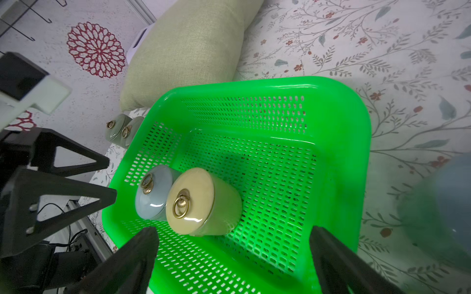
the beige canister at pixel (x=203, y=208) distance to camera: 8 inches.
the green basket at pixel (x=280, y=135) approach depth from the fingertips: 8 inches.
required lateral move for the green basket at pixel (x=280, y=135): Right.
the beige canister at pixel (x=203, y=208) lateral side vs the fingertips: Left.
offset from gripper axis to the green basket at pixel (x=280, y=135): 3 inches right and 1 inch down.
